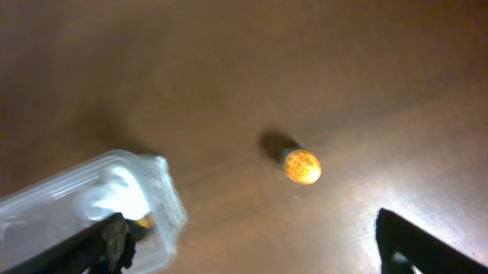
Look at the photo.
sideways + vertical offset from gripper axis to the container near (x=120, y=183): Left 12.6 cm; down 7.9 cm.
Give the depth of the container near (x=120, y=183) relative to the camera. 25.6 cm.
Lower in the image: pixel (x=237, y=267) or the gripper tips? Pixel (x=237, y=267).
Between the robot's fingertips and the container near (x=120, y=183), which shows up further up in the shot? The container near (x=120, y=183).
